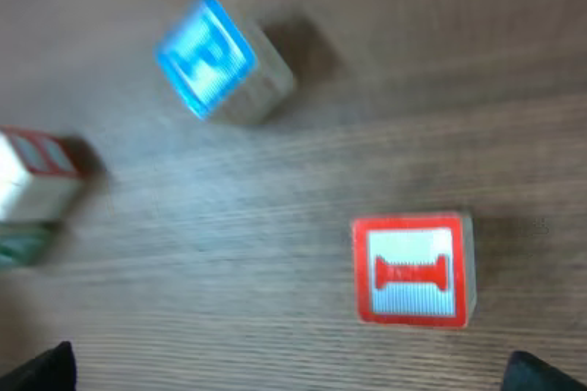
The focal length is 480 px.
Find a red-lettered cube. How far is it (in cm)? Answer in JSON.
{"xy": [21, 176], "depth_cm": 19.8}
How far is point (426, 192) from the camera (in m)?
0.154
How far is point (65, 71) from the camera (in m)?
0.229
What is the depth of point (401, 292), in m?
0.128
